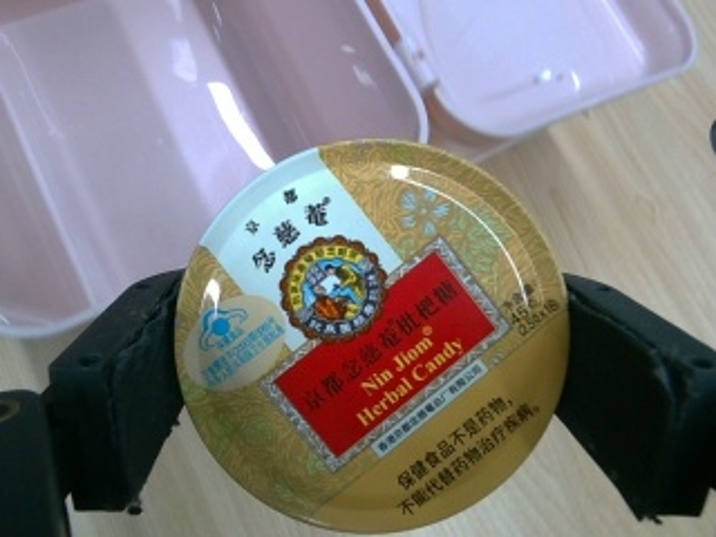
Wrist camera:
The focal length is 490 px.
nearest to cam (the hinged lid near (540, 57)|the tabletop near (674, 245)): the hinged lid
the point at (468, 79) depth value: 8.4 inches
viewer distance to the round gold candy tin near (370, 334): 3.1 inches
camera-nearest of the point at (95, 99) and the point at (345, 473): the point at (345, 473)
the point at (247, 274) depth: 3.0 inches
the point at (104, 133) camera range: 10.5 inches
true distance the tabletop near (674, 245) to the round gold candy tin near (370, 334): 13.2 inches
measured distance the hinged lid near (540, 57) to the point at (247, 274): 8.1 inches
